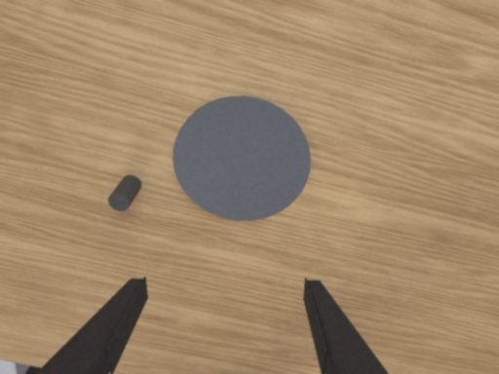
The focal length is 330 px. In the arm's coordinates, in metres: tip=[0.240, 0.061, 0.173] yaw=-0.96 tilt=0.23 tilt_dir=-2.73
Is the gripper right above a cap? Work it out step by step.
Cap: pixel (125, 193)
Going straight down, the gripper lands at: (242, 166)
Offset right in the picture ≈ -0.085 m
Offset up in the picture ≈ -0.014 m
Picture right, in the arm's axes = (cos(yaw), sin(yaw)) = (cos(-0.96), sin(-0.96)) = (0.574, -0.819)
Picture up, in the arm's axes = (-sin(yaw), cos(yaw)) = (0.819, 0.574)
Move = offset right × picture right + offset up × picture up = -0.085 × (0.574, -0.819) + (-0.014) × (0.819, 0.574) = (-0.060, 0.062) m
New position = tip + move = (0.240, 0.061) + (-0.060, 0.062) = (0.180, 0.123) m
Distance to move = √((-0.060)² + 0.062²) = 0.086 m
Lined up (within 0.02 m)? 0.086 ≥ 0.02, so no
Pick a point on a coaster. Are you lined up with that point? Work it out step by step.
Coaster: pixel (242, 158)
Going straight down, the gripper lands at: (242, 166)
Offset right in the picture ≈ 0.000 m
Offset up in the picture ≈ 0.006 m
Picture right, in the arm's axes = (cos(yaw), sin(yaw)) = (cos(-0.96), sin(-0.96)) = (0.574, -0.819)
Picture up, in the arm's axes = (-sin(yaw), cos(yaw)) = (0.819, 0.574)
Move = offset right × picture right + offset up × picture up = 0.000 × (0.574, -0.819) + 0.006 × (0.819, 0.574) = (0.005, 0.003) m
New position = tip + move = (0.240, 0.061) + (0.005, 0.003) = (0.245, 0.064) m
Distance to move = √(0.005² + 0.003²) = 0.006 m
Lined up (within 0.02 m)? 0.006 < 0.02, so yes
